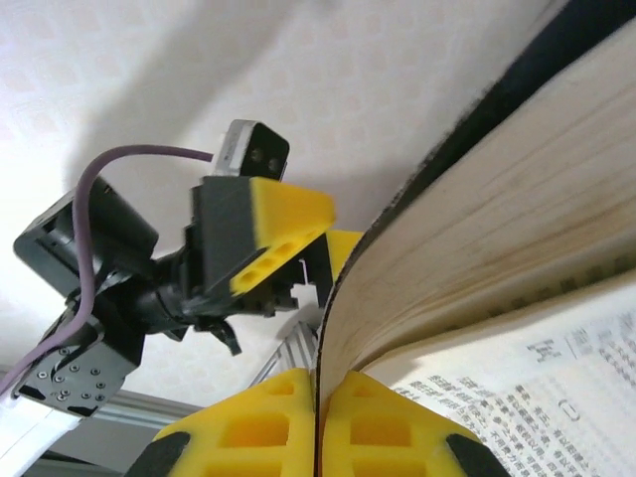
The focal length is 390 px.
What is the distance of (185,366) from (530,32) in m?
0.809

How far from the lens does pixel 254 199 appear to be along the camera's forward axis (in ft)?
0.581

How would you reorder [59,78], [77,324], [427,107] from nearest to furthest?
[77,324] < [59,78] < [427,107]

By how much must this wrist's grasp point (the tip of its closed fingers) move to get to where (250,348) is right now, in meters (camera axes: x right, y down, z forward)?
(-0.129, 0.169, 0.657)

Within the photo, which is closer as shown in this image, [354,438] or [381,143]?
[354,438]

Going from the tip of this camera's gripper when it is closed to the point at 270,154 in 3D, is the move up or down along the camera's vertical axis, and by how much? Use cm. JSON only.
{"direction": "up", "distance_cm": 9.8}

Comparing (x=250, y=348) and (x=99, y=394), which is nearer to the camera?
(x=99, y=394)

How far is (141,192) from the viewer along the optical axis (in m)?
0.547

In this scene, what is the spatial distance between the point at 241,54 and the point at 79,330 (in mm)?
392

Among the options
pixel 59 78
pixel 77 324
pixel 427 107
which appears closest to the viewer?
pixel 77 324

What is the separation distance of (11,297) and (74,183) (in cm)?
21.1

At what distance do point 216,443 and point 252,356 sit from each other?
0.735m

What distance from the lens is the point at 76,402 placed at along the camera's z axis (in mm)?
281

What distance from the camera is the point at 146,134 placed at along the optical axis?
0.517 m

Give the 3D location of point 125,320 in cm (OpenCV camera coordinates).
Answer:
(-14.2, 5.8, 28.8)

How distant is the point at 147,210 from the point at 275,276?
0.369 m

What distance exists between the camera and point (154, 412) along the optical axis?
2.359 ft

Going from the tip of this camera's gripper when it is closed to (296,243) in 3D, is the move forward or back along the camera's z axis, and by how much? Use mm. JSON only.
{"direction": "forward", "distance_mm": 94}

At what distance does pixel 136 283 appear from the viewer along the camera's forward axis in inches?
11.01

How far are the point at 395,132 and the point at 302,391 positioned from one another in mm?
589

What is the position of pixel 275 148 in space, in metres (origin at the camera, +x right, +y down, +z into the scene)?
(-0.030, -0.066, 0.279)

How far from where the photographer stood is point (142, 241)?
26.8 centimetres

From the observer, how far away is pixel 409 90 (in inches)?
23.30

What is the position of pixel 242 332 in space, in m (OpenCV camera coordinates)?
(-0.139, 0.168, 0.726)

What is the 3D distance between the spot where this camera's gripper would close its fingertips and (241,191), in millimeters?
113

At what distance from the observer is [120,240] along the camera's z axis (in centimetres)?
25.6
